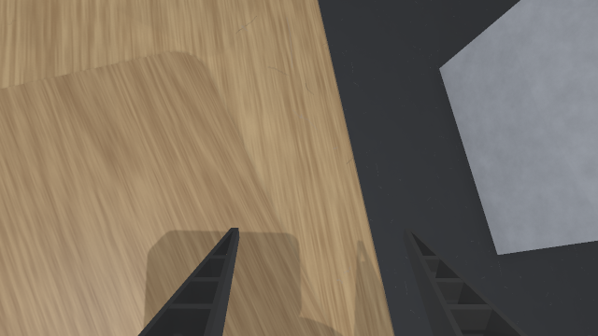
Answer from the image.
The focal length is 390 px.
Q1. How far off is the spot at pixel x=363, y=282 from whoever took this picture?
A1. 22.1 cm

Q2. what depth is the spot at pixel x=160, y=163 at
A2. 20.4 cm

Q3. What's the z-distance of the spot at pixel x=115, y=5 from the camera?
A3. 22.5 cm

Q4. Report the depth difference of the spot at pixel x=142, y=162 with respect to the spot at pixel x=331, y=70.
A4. -6.0 cm

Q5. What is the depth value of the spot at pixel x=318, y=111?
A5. 24.7 cm

